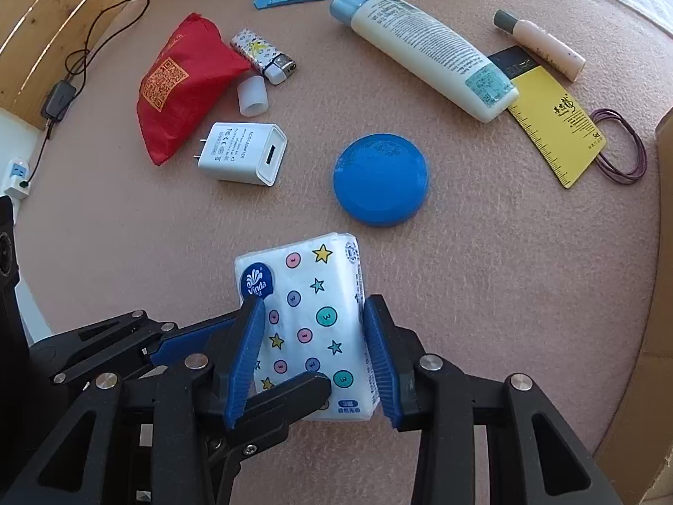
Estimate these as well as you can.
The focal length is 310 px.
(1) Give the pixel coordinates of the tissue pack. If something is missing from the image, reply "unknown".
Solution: (x=311, y=322)
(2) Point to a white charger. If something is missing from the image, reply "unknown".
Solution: (x=244, y=154)
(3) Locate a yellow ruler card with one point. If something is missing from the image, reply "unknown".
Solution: (x=557, y=127)
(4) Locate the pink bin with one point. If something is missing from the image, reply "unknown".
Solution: unknown
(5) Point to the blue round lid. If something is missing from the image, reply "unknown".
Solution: (x=381, y=179)
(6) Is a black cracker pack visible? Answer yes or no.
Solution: no
